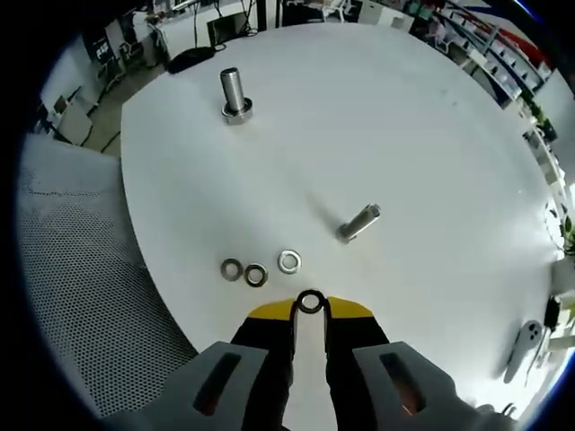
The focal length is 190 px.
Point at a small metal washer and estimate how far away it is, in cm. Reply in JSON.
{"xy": [288, 253], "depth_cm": 14.8}
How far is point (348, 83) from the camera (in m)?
0.23
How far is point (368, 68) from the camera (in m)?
0.26
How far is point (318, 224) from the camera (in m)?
0.16
